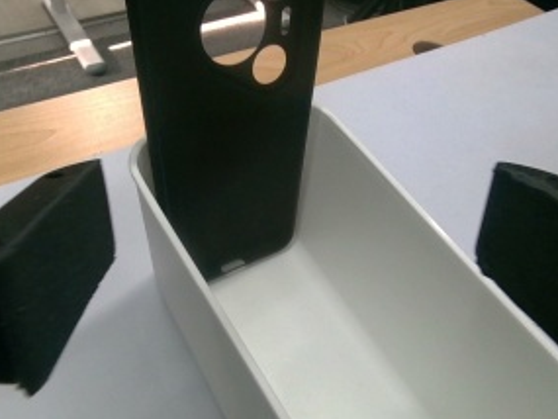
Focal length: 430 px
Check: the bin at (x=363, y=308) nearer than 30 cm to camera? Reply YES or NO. YES
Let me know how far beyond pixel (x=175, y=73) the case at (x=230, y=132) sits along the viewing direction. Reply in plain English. Looks like 3 cm.
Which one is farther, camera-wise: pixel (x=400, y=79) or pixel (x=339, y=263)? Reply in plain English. Pixel (x=400, y=79) sits farther back.
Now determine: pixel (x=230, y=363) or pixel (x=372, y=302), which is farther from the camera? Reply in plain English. I'd go with pixel (x=372, y=302).
